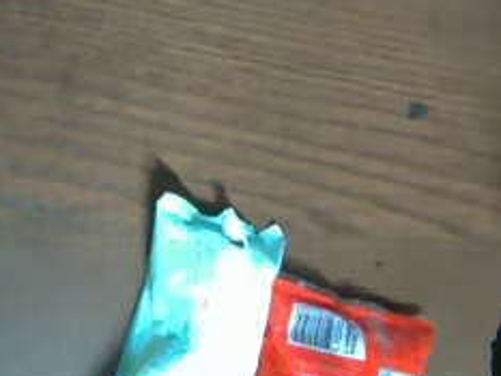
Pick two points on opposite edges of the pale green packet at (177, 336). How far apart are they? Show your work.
True size ≈ 6.7 cm
Edge pixels: (133, 322), (256, 362)
Size in pixels = √((256 − 133)² + (362 − 322)²) = 129 px
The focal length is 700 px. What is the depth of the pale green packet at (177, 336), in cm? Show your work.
Depth = focal length × true size ÷ size in pixels = 700 × 6.7 ÷ 129 = 36.4 cm
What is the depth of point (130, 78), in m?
0.38
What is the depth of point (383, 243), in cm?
41.4
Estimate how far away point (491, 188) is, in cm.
44.4
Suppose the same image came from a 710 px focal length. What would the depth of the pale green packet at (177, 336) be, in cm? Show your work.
Depth = focal length × true size ÷ size in pixels = 710 × 6.7 ÷ 129 = 36.9 cm
